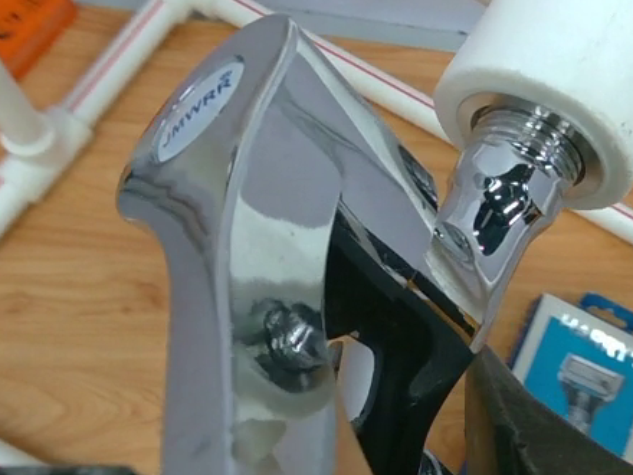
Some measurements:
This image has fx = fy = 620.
1. For this image, determine the depth of the chrome faucet at [242, 292].
7.8 cm
2. distance camera the white tee socket at [580, 53]
9.7 cm
3. Point [15, 343]: more than 80 cm from the lens or not? Yes or no?
no
4. Tell me whether point [72, 88] is closer to the camera than point [344, 156]. Yes or no?
no
5. What's the depth to point [233, 131]?
9.4 cm
